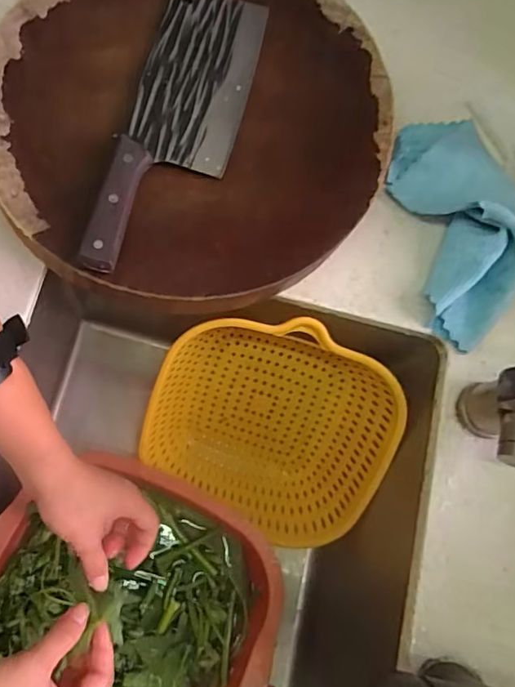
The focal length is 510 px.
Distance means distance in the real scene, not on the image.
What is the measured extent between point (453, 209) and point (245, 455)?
333 millimetres

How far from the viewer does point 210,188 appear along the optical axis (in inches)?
17.29

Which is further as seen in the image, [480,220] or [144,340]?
[144,340]

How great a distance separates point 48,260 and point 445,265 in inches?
13.31

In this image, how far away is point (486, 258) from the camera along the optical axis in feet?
1.57

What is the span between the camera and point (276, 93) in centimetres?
48.1

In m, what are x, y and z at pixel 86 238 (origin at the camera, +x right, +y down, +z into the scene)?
(-0.136, -0.080, 0.379)

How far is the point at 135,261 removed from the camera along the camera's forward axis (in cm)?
40.6

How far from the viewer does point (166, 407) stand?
554 mm

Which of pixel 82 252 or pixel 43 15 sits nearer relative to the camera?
pixel 82 252

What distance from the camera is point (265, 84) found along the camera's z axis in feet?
1.58

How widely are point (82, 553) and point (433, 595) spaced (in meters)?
0.27

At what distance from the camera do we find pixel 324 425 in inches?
24.23

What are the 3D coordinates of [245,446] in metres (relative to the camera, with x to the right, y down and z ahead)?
(-0.025, 0.125, 0.625)

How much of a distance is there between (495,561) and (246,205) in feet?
1.13

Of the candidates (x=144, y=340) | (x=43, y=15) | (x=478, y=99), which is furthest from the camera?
(x=144, y=340)

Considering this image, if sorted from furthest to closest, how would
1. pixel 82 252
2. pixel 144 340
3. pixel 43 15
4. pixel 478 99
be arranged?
pixel 144 340 → pixel 478 99 → pixel 43 15 → pixel 82 252

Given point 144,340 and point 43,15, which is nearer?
point 43,15

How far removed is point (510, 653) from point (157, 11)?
613 mm

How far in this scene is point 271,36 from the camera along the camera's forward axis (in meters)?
0.50

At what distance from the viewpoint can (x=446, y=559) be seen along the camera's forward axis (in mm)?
450

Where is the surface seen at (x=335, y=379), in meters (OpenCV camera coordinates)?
(0.071, 0.042, 0.597)

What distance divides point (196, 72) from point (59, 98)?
0.404 ft
